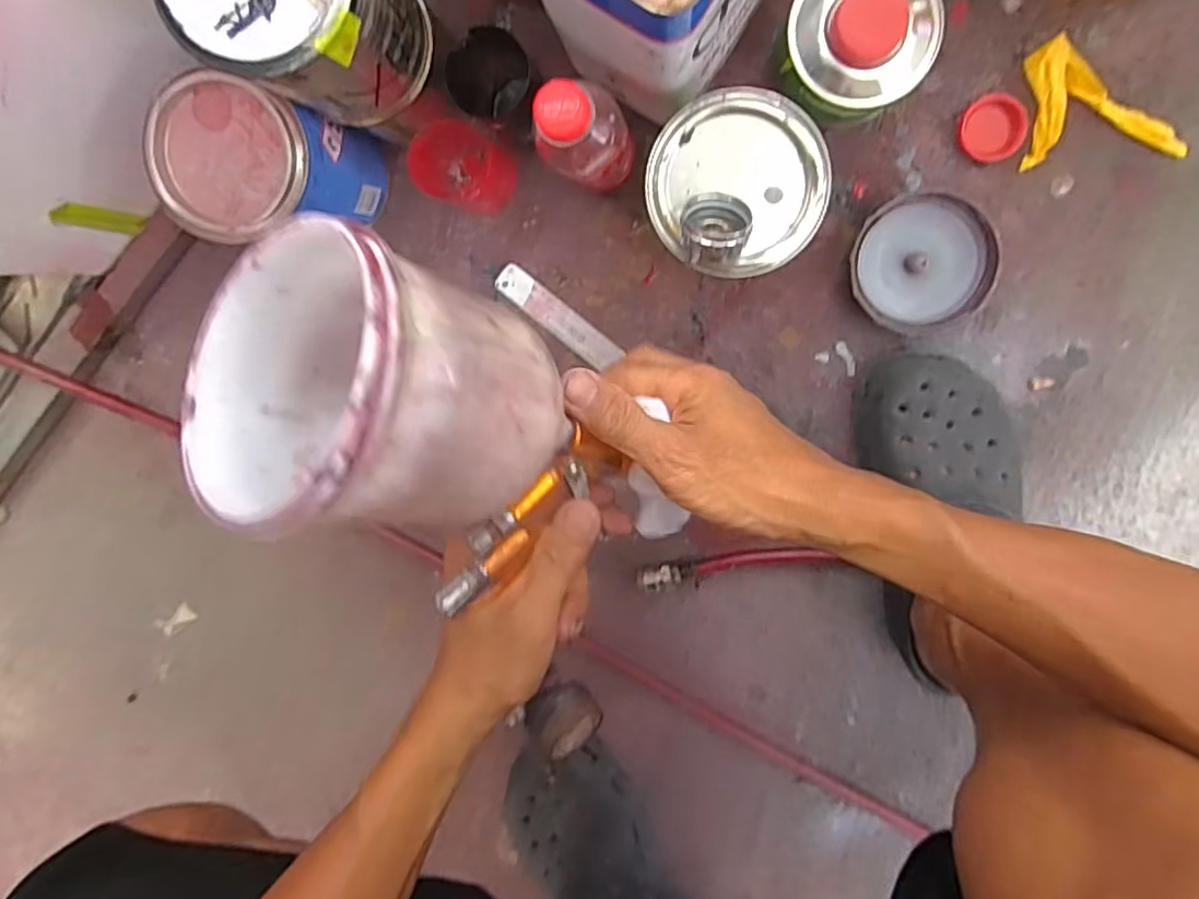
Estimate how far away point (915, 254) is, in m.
0.488
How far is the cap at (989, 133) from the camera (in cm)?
49.3
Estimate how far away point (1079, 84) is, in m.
0.465
